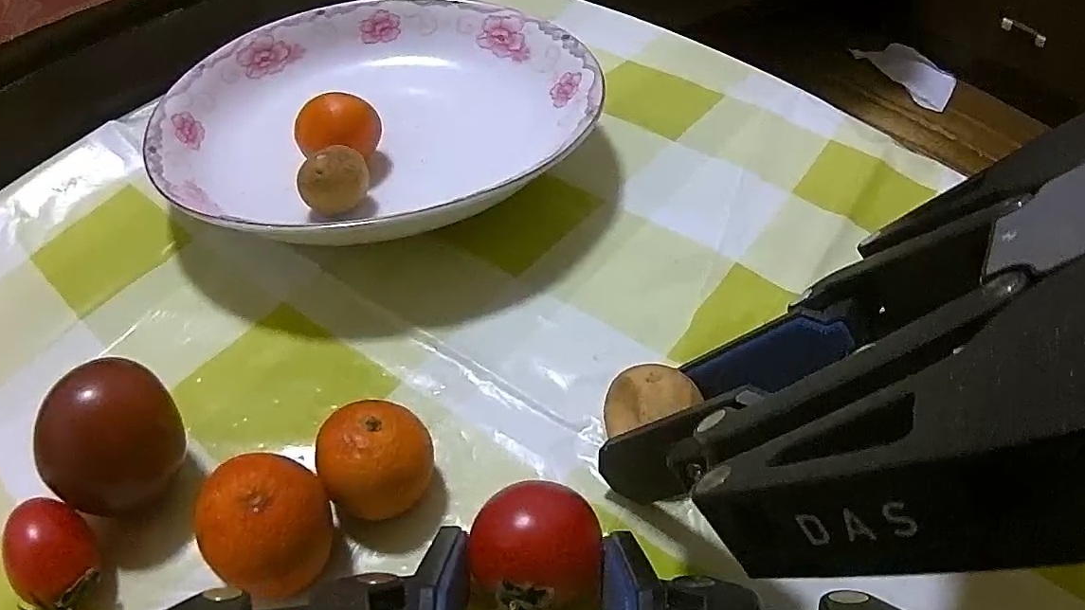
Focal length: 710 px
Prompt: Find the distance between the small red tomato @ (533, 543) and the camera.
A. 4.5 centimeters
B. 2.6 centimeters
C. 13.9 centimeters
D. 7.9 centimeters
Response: C

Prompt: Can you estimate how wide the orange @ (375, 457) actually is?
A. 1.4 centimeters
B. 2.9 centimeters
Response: B

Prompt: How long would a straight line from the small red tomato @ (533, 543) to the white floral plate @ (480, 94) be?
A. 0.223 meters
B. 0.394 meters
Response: A

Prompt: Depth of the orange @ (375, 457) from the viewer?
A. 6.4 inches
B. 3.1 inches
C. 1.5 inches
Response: A

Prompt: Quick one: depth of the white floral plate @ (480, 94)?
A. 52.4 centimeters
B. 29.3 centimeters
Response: B

